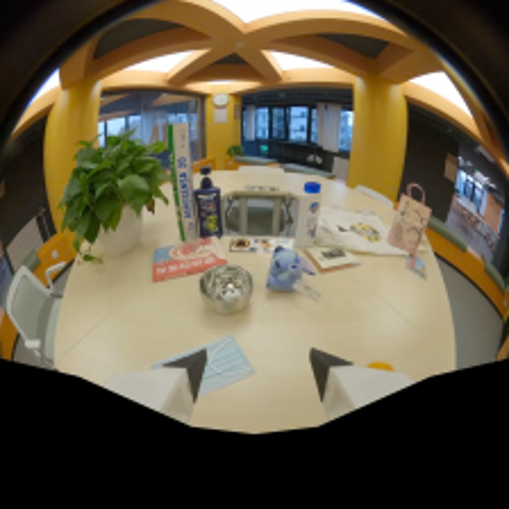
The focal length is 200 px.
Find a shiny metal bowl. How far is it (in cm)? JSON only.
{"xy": [226, 289], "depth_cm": 42.1}
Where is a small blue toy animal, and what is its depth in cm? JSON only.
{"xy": [287, 266], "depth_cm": 42.4}
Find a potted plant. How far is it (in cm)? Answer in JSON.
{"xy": [107, 187], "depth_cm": 35.6}
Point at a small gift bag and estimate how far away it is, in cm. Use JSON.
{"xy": [412, 217], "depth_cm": 57.6}
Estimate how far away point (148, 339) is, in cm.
33.5
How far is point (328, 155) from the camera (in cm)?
437.1
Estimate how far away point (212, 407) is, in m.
0.241
